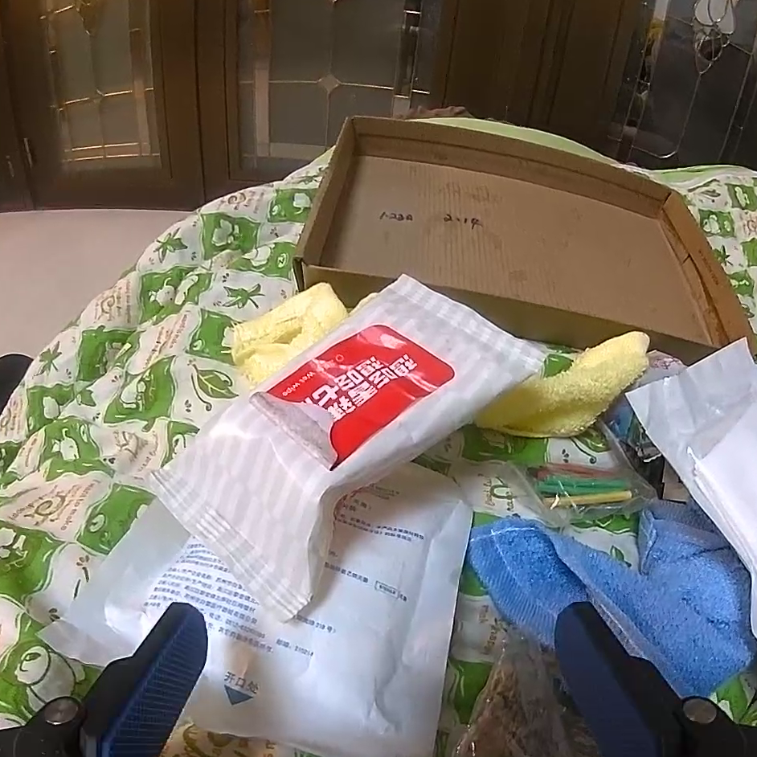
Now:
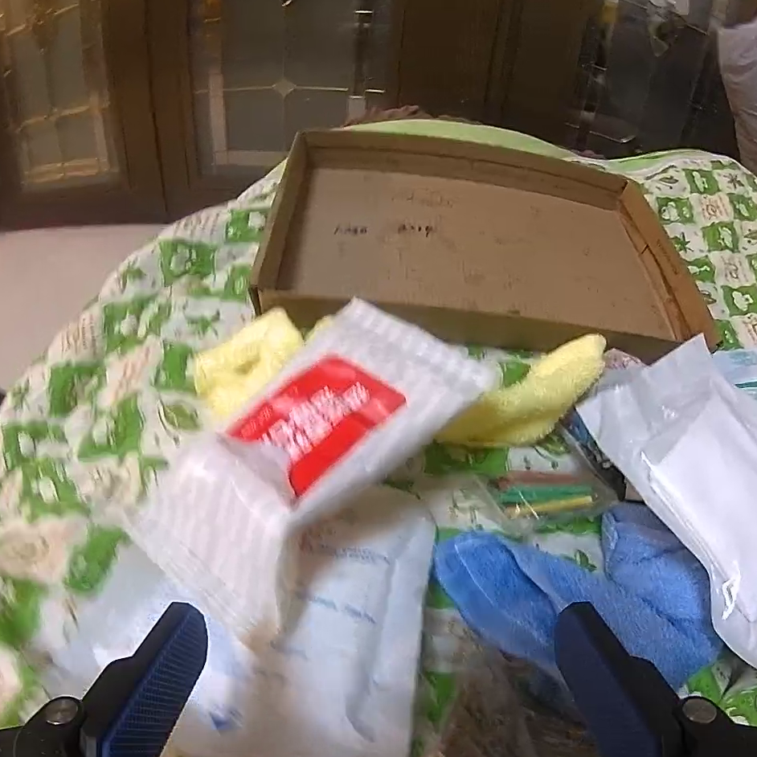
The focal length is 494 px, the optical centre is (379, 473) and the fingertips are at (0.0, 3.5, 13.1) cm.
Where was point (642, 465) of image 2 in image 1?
[688, 459]
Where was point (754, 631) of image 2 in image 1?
out of view
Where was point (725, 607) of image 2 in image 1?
out of view
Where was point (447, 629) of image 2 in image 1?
[478, 617]
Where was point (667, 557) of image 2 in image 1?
[706, 556]
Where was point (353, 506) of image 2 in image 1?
[390, 481]
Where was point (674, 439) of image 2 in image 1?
[719, 436]
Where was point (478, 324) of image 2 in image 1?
[523, 314]
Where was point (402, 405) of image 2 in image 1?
[450, 378]
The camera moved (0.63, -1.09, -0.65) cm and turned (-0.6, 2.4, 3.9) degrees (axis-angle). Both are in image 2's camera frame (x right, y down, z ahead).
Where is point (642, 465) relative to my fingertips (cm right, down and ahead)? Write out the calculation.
Match in image 1: (688, 459)
Lens distortion: too large to triangulate
Depth ≈ 18.2 cm
Right of the camera ≈ 10.8 cm
Down from the camera ≈ -0.3 cm
From the fingertips = (right, down, depth) - fingertips = (10.8, -0.3, 18.2) - (0.0, 3.5, 13.1) = (10.8, -3.8, 5.1) cm
Would the fingertips close on that exact spot? no
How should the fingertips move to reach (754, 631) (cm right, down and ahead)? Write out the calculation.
Match in image 1: out of view, so can't triangulate
Depth ≈ 14.9 cm
Right of the camera ≈ 15.2 cm
Down from the camera ≈ 6.4 cm
From the fingertips = (right, down, depth) - fingertips = (15.2, 6.4, 14.9) - (0.0, 3.5, 13.1) = (15.2, 2.9, 1.8) cm
Would the fingertips close on that exact spot? no
